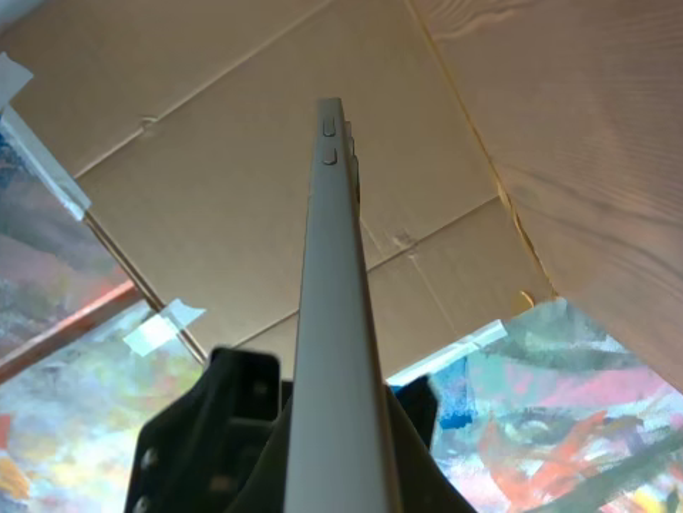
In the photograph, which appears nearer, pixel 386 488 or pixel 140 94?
pixel 386 488

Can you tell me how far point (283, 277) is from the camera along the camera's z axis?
76.9cm

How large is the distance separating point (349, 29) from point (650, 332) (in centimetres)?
53.2

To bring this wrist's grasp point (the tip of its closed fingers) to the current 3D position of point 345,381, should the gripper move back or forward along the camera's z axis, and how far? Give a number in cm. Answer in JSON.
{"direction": "back", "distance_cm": 1.8}

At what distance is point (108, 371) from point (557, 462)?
89.9cm

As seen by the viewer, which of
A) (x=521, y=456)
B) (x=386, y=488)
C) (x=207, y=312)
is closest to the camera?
(x=386, y=488)

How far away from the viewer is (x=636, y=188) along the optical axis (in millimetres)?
365

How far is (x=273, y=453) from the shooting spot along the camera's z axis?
7.3cm

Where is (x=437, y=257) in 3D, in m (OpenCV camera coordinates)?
(0.158, 0.001, 0.769)

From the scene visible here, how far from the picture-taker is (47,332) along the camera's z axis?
79.8 centimetres

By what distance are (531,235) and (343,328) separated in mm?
713

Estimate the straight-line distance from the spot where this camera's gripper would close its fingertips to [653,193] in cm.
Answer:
35.2

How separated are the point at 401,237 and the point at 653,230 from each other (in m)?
0.408

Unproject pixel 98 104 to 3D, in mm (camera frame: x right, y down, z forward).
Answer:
(-359, -225, 666)

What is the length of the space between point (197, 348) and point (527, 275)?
1.908 feet

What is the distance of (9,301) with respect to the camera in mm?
775

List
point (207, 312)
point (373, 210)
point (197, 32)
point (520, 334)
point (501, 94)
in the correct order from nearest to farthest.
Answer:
point (501, 94), point (197, 32), point (373, 210), point (207, 312), point (520, 334)

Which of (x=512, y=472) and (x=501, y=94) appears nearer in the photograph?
(x=501, y=94)

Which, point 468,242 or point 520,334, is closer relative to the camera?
point 468,242

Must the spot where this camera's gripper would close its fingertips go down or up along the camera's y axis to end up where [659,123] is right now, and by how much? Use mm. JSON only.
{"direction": "up", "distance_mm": 118}

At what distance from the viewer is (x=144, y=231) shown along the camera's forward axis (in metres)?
0.734

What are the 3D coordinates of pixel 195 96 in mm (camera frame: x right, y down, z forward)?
(-214, -235, 667)

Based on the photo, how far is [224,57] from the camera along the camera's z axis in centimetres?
65.1

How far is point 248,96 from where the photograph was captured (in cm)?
67.0

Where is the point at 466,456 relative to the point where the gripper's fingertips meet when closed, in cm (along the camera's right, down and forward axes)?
(25.5, 37.0, 84.7)

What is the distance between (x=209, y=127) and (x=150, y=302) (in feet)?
1.034

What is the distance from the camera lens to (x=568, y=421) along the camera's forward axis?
3.024 feet
